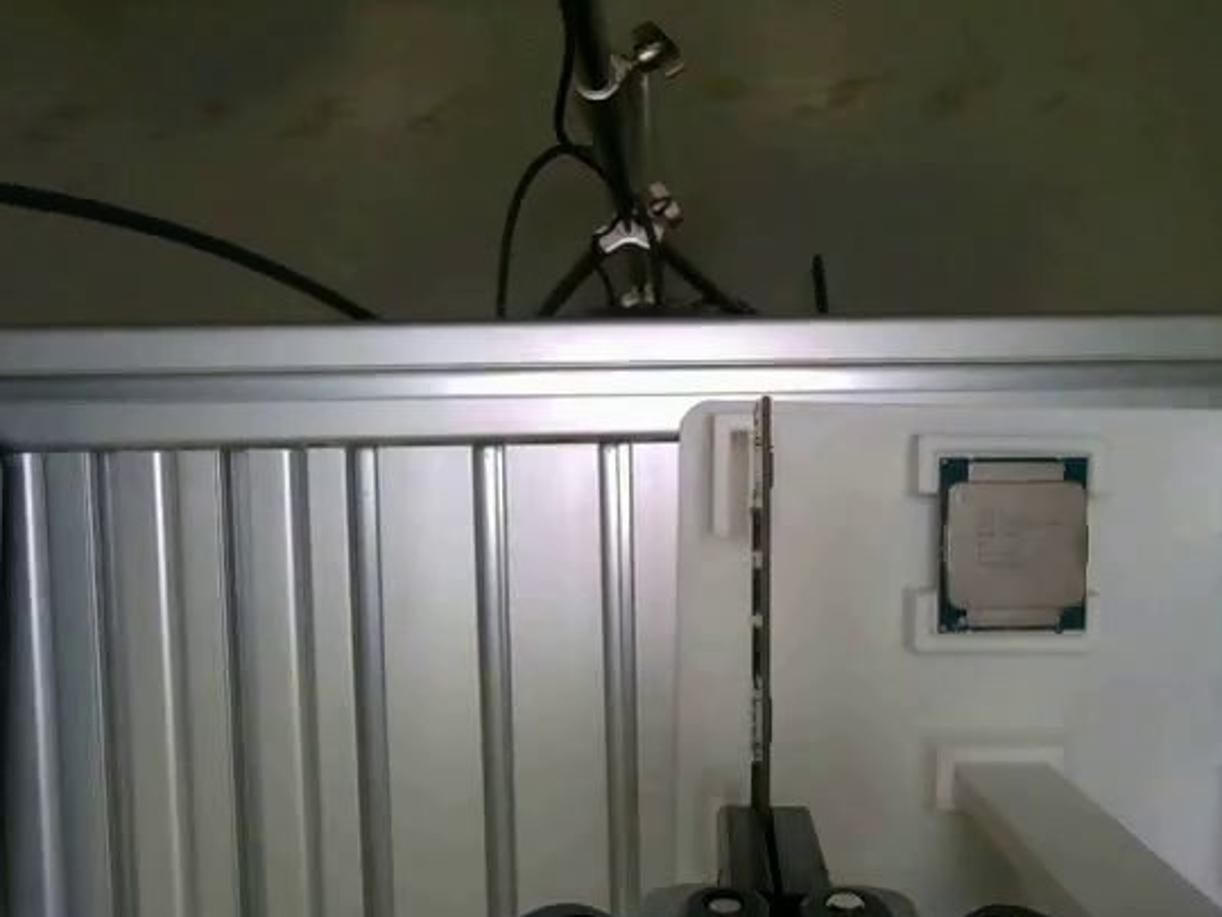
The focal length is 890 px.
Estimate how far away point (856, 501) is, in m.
0.27
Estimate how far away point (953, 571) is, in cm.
26.1
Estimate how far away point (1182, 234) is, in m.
1.14
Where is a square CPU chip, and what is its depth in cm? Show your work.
Location: (1014, 512)
Edge pixels: (1012, 458), (1012, 630)
Size in pixels = 630 − 458 = 172 px
Physical size ≈ 5.1 cm
Depth = focal length × physical size ÷ size in pixels = 890 × 5.1 ÷ 172 = 26.4 cm
